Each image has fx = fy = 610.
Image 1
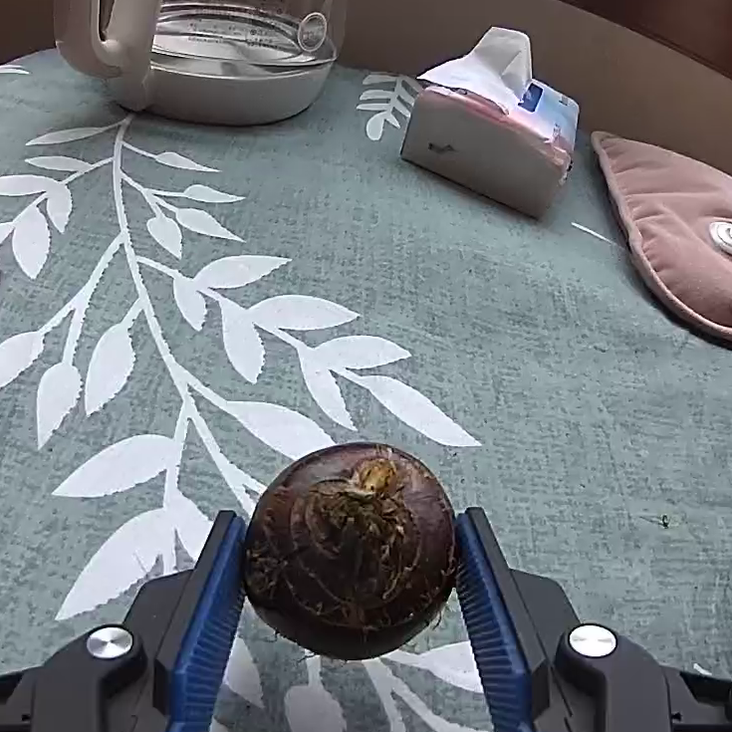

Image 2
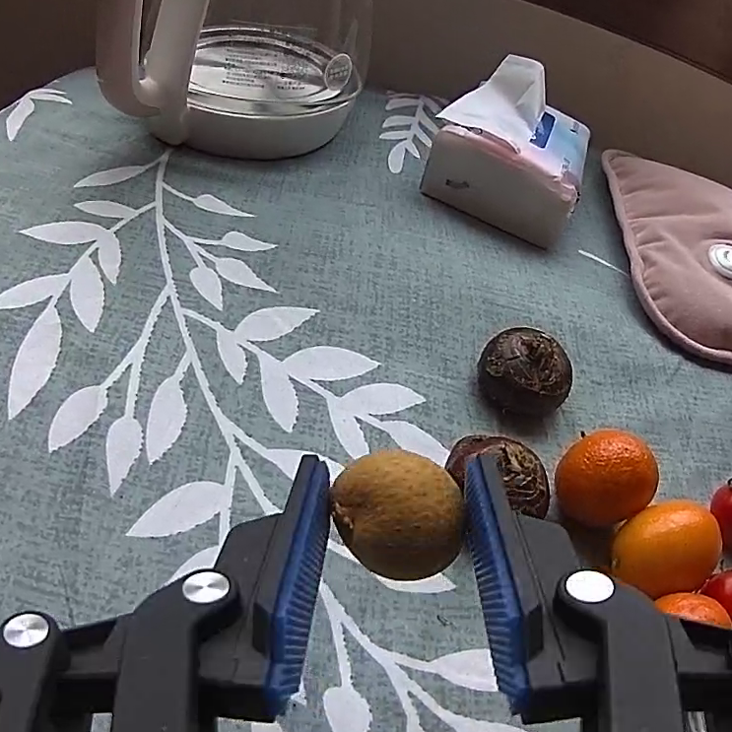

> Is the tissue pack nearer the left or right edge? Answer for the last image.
Right
